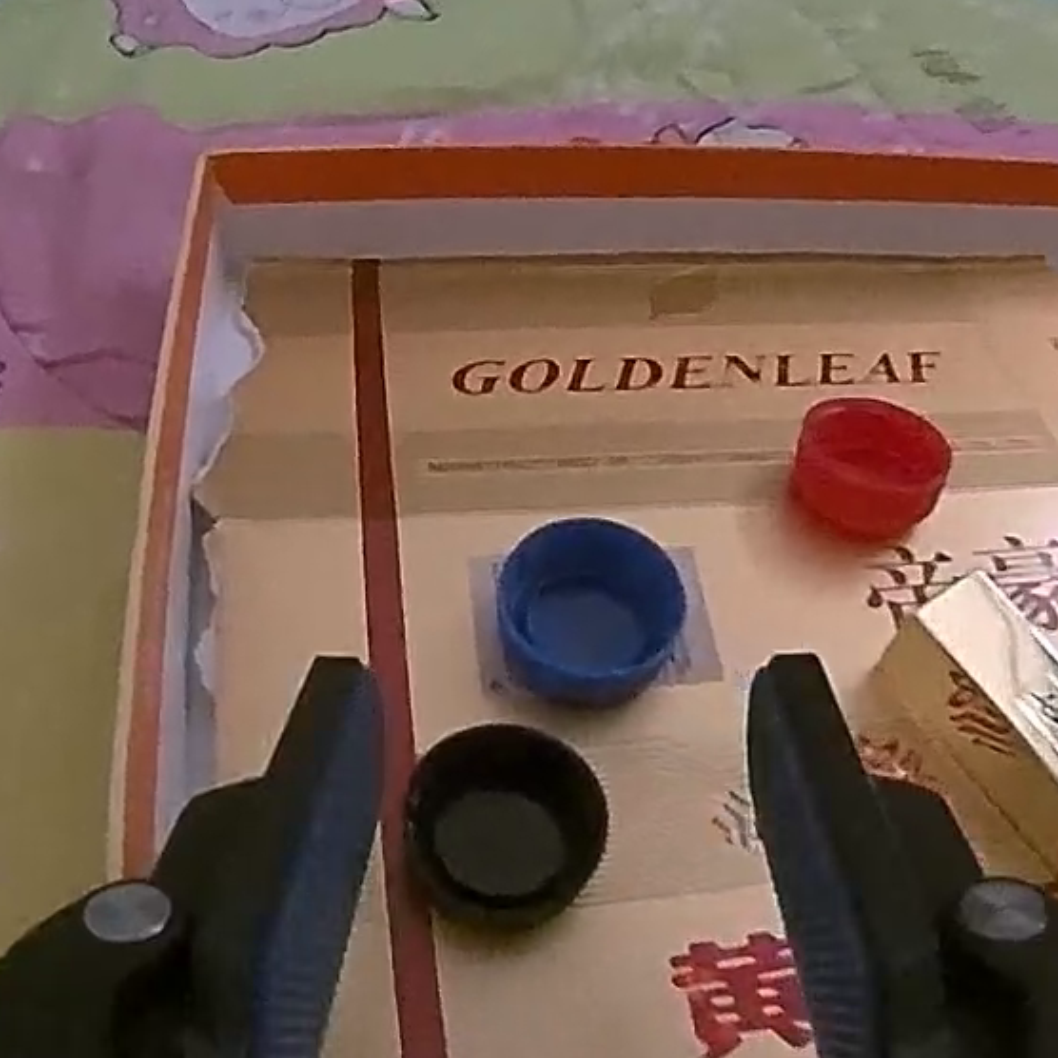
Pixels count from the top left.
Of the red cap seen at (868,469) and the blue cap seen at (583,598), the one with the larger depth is the red cap.
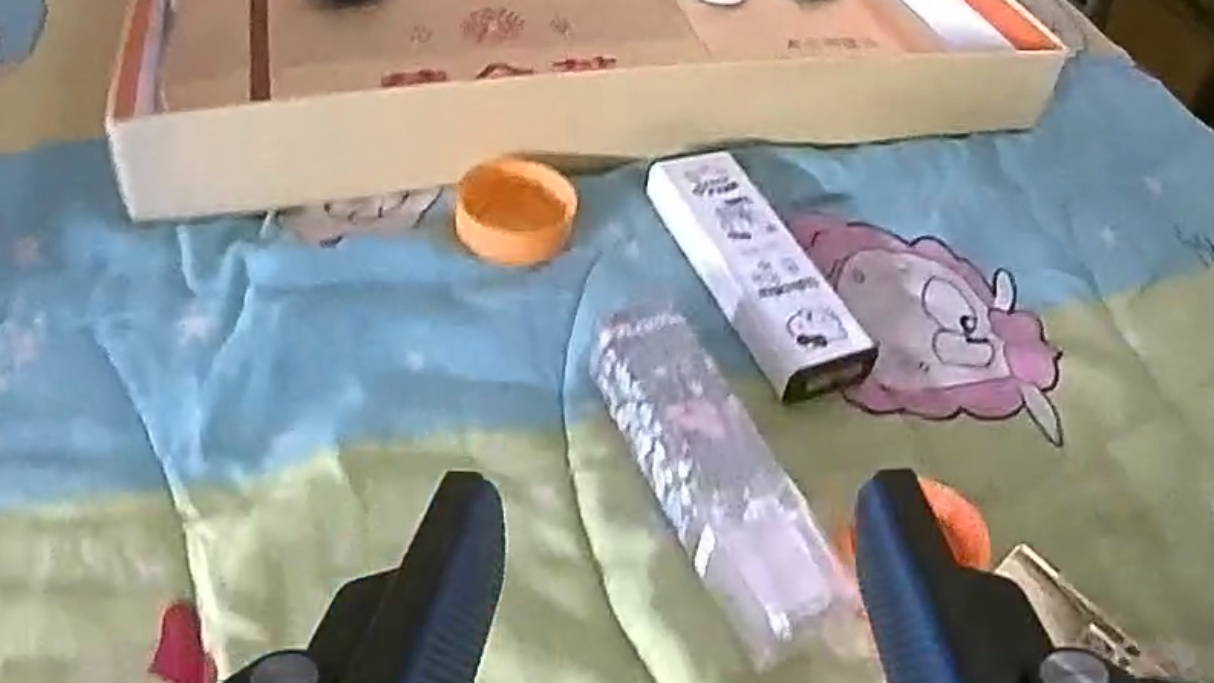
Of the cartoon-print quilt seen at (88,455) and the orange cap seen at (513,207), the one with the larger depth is the orange cap.
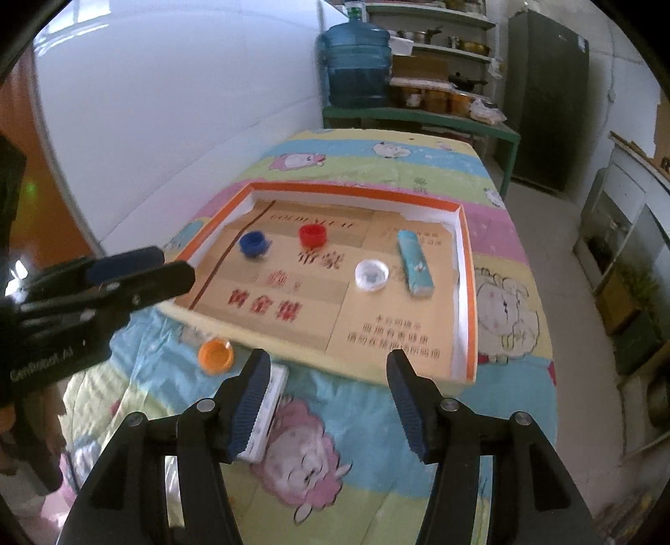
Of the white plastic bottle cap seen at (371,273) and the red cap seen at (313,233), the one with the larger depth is the red cap.
